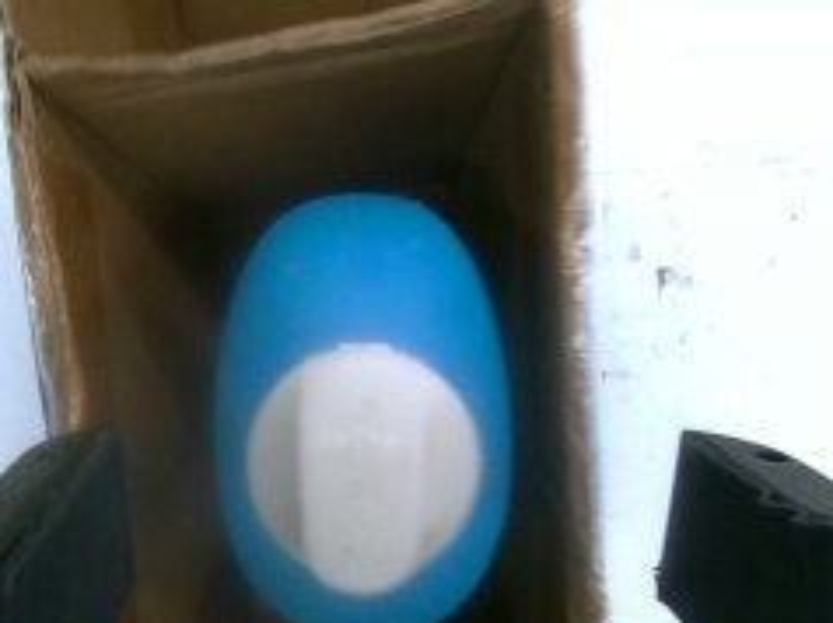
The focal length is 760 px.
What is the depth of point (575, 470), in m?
0.134
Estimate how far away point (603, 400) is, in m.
0.290
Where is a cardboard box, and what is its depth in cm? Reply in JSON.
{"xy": [208, 110], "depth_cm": 15.5}
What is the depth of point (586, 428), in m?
0.133
